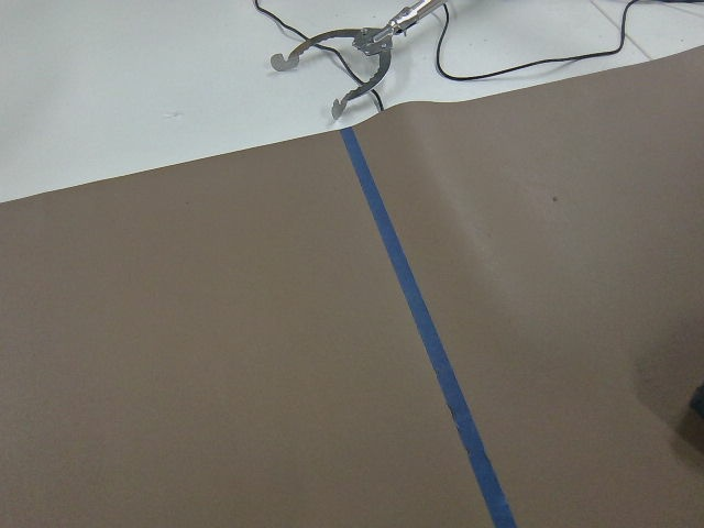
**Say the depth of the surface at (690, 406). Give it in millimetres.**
Roughly 274 mm

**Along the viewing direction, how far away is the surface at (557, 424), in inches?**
Roughly 10.7 in

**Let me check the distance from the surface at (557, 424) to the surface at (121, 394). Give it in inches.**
Roughly 9.5 in

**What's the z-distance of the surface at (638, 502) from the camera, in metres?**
Roughly 0.249 m

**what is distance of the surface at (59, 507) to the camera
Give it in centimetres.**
Roughly 26.1 cm

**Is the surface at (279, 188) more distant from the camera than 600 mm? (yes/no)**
No

